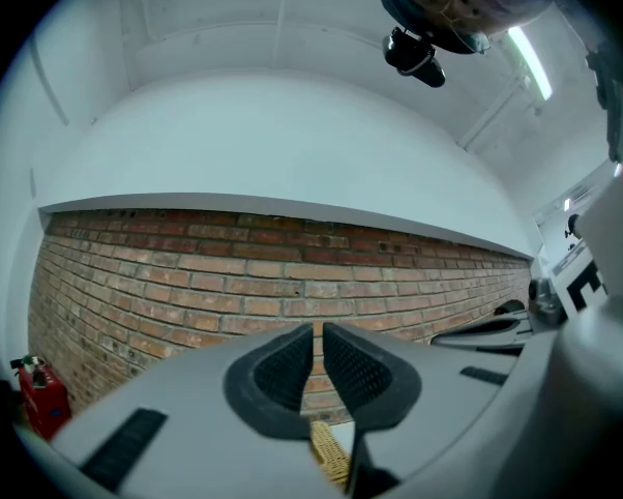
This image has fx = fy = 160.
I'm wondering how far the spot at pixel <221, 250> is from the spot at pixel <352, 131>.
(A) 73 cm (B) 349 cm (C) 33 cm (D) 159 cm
(A) 73 cm
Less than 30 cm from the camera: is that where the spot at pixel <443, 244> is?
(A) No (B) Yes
(A) No
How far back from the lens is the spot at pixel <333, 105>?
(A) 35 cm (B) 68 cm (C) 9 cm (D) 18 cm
(B) 68 cm
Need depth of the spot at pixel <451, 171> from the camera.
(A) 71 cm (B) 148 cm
(A) 71 cm
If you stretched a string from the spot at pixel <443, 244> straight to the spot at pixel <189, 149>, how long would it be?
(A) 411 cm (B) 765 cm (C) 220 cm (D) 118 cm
(D) 118 cm
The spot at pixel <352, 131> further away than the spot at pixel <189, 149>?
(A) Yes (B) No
(A) Yes
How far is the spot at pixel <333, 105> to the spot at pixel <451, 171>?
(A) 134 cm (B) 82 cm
(B) 82 cm
